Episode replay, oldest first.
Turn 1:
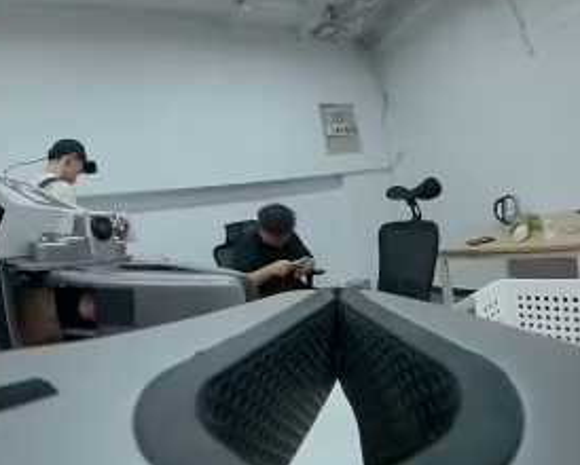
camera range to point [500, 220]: 226 cm
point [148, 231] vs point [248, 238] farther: Point [148, 231]
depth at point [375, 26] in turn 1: 304 cm
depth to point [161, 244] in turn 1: 254 cm
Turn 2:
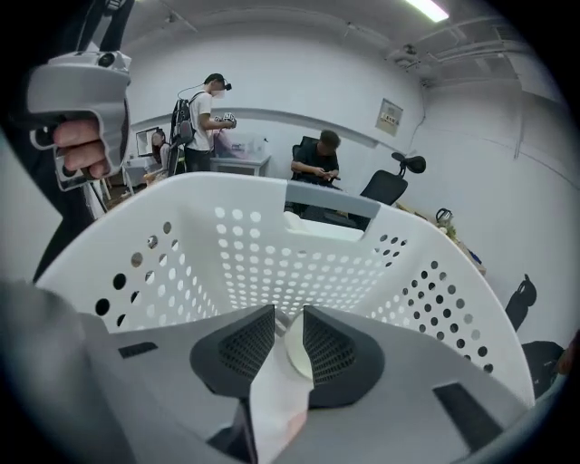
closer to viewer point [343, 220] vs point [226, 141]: Point [343, 220]
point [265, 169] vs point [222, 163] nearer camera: Point [222, 163]
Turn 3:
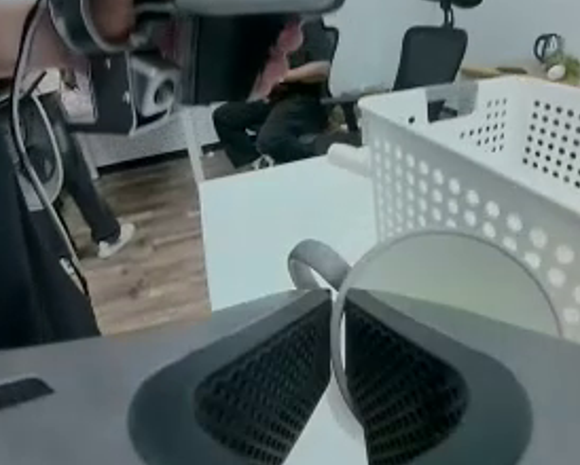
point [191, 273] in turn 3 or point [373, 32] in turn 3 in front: Point [191, 273] in turn 3
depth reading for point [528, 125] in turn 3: 31 cm
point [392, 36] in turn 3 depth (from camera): 253 cm
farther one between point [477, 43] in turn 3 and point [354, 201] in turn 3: Point [477, 43] in turn 3
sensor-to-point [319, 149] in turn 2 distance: 141 cm
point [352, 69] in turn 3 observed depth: 262 cm
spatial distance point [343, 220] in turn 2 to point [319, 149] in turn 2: 103 cm
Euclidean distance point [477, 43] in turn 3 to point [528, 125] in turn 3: 287 cm
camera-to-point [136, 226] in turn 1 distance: 245 cm
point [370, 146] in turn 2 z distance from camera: 193 cm
